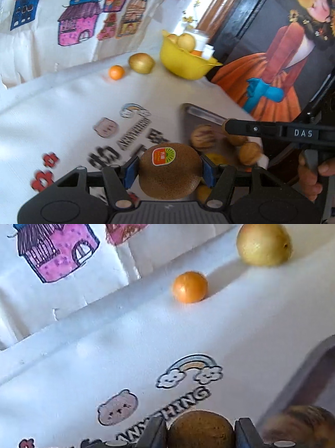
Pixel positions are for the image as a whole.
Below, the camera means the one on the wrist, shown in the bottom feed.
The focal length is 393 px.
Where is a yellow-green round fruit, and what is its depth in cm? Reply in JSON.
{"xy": [264, 242], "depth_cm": 37.6}
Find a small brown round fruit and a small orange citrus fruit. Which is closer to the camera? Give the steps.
Small brown round fruit: at (201, 441), depth: about 13.0 cm
Small orange citrus fruit: at (191, 286), depth: about 39.1 cm
Comparison: 13.0 < 39.1
Answer: small brown round fruit
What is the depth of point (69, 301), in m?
0.391
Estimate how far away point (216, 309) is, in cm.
38.5
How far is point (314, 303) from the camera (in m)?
0.343
